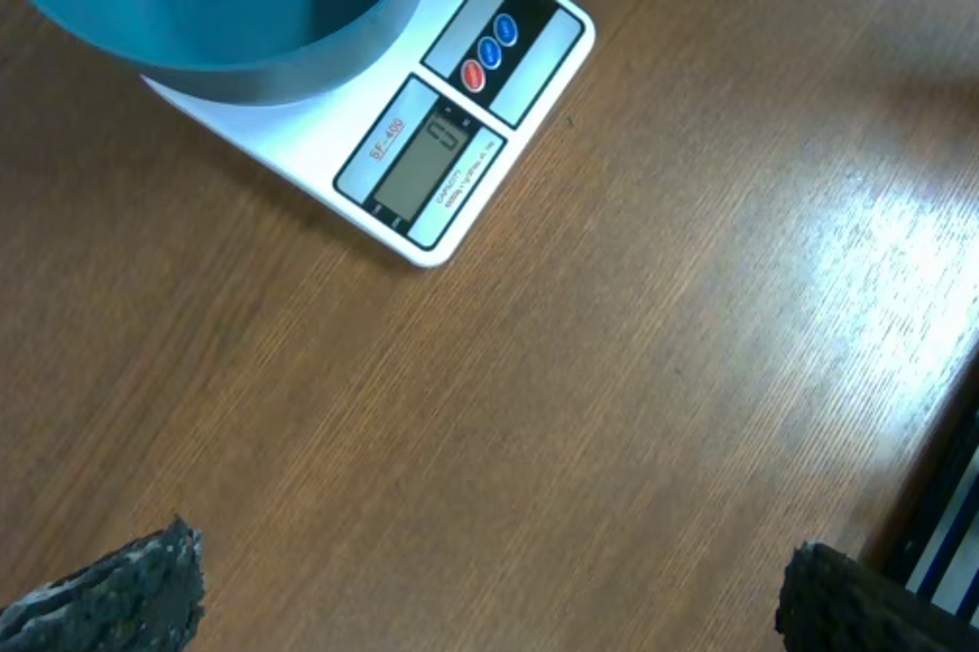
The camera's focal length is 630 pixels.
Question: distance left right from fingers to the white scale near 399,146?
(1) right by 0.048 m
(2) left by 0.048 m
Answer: (2)

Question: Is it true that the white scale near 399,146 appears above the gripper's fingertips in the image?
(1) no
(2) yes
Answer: (2)

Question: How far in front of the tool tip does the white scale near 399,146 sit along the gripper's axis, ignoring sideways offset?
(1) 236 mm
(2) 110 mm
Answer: (1)

